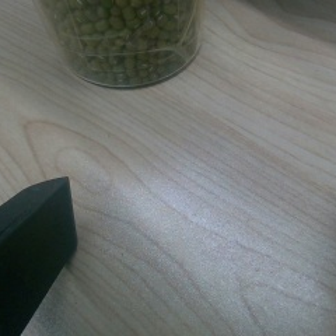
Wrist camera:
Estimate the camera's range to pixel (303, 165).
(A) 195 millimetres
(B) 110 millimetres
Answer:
B
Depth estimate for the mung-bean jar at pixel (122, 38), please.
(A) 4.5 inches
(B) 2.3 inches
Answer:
A
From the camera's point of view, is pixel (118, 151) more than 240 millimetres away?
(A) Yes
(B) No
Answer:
B
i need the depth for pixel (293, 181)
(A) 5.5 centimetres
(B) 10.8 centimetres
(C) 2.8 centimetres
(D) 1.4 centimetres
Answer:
B
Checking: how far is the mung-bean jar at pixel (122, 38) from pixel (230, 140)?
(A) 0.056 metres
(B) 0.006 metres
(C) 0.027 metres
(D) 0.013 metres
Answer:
A
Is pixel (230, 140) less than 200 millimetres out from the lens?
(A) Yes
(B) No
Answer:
A
